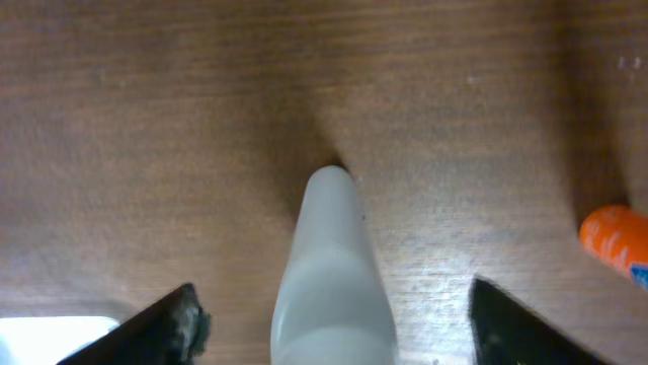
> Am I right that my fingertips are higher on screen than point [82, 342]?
Yes.
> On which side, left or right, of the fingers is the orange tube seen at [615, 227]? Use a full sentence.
The side of the gripper that the orange tube seen at [615, 227] is on is the right.
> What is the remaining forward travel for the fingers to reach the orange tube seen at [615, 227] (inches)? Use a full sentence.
The approach depth from the fingertips to the orange tube seen at [615, 227] is about 2.4 inches.
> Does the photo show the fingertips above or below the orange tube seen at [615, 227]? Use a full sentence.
In the photo, the fingertips are below the orange tube seen at [615, 227].
